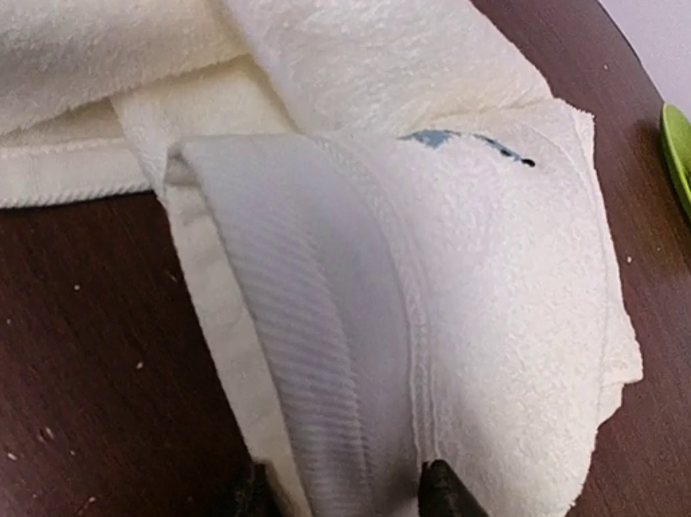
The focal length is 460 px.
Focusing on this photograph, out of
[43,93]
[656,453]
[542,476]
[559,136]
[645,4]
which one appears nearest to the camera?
[43,93]

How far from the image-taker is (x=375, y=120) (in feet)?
0.369

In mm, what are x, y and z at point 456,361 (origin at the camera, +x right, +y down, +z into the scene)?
(23, 21, 91)

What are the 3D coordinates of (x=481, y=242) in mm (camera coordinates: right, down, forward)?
(29, -3, 95)

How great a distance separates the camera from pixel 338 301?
7.4cm

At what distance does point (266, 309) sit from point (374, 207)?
1.11 inches

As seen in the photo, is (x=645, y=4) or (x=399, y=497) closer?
(x=399, y=497)

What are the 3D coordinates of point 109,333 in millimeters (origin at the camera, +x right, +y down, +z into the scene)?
(-52, 17, 91)

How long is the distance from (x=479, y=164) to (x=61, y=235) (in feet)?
0.321

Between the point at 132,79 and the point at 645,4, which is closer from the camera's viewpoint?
the point at 132,79

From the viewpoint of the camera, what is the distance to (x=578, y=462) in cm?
9.9

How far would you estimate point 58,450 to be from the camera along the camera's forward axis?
0.254 ft

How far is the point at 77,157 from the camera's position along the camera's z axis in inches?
3.65

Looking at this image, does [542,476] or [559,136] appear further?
[559,136]

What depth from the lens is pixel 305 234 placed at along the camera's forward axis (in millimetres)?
72

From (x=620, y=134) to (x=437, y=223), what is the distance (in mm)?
255

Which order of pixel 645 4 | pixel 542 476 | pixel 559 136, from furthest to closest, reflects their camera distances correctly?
pixel 645 4
pixel 559 136
pixel 542 476

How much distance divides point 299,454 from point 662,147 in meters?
0.380

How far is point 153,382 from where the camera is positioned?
0.304 ft

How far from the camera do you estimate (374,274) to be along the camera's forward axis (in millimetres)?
80

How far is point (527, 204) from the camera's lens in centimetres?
10.3

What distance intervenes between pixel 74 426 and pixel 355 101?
0.324 feet
